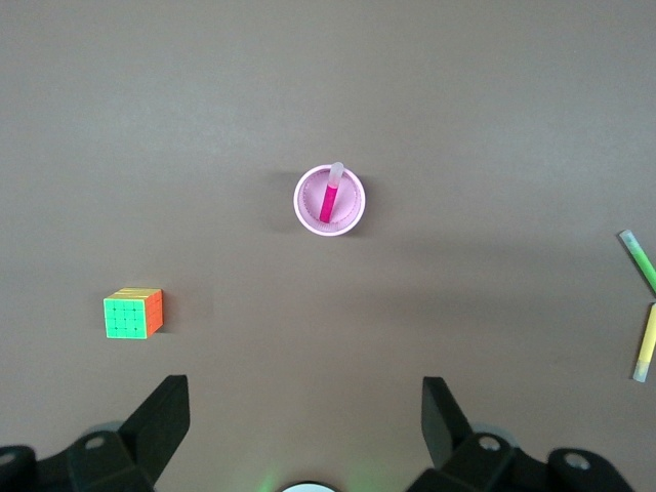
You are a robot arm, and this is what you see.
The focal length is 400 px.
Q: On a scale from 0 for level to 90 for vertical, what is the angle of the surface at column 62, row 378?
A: 0°
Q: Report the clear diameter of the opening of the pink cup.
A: 8.2 cm
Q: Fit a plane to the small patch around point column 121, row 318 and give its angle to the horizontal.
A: 1°
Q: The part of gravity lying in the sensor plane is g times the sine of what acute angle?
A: 9°
